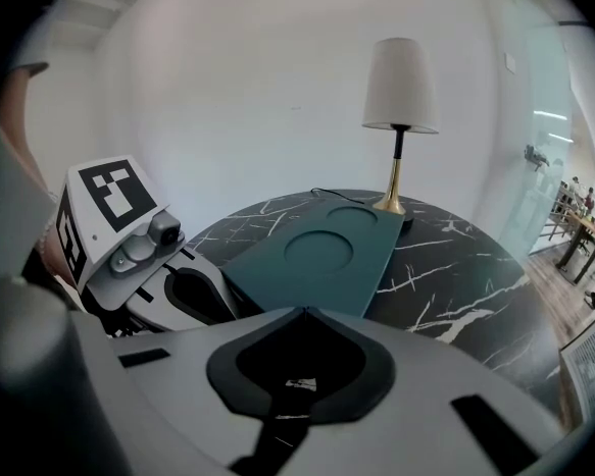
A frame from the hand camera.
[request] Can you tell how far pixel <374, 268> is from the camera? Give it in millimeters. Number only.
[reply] 141
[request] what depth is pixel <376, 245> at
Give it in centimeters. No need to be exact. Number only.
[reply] 17
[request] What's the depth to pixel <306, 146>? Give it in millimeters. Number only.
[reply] 482
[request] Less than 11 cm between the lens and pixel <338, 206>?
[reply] nope
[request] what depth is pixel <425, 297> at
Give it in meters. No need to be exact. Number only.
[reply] 0.17
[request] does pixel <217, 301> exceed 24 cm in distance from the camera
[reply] nope
